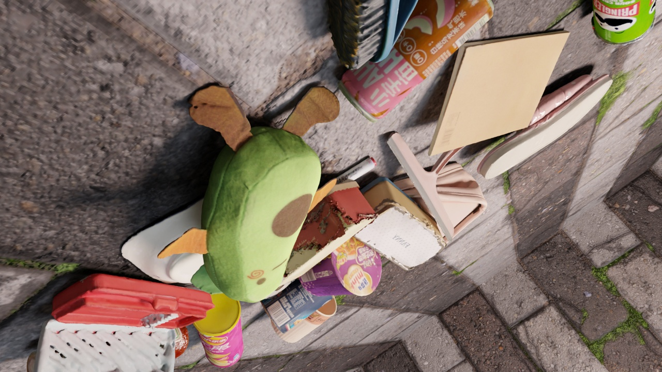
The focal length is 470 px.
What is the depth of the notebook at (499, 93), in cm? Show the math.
Opposite edges: (428, 153), (569, 32)
Actual size across the line of sight ≈ 24.4 cm
Apparent size = √((569 - 428)² + (153 - 32)²) = 186 px
Depth = focal length × actual size / apparent size = 470 × 24.4 / 186 = 61.7 cm
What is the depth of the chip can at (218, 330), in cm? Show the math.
Opposite edges: (215, 293), (220, 367)
Actual size across the line of sight ≈ 12.2 cm
Apparent size = √((220 - 215)² + (367 - 293)²) = 74 px
Depth = focal length × actual size / apparent size = 470 × 12.2 / 74 = 77.5 cm
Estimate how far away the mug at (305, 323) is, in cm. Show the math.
Opposite edges: (275, 332), (337, 308)
Actual size across the line of sight ≈ 12.7 cm
Apparent size = √((337 - 275)² + (332 - 308)²) = 66 px
Depth = focal length × actual size / apparent size = 470 × 12.7 / 66 = 90.4 cm
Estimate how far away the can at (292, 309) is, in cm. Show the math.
Opposite edges: (280, 331), (331, 296)
Actual size across the line of sight ≈ 10.8 cm
Apparent size = √((331 - 280)² + (331 - 296)²) = 62 px
Depth = focal length × actual size / apparent size = 470 × 10.8 / 62 = 81.9 cm
